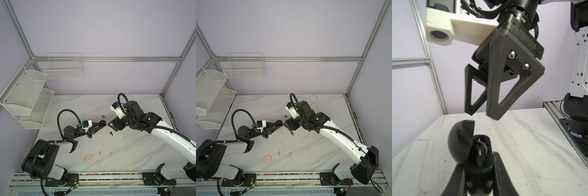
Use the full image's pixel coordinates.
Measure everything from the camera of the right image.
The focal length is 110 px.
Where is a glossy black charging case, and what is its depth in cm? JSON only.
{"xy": [460, 140], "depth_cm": 8.3}
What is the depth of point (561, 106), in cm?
62.6
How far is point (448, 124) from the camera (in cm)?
68.1
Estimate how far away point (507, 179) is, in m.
0.066
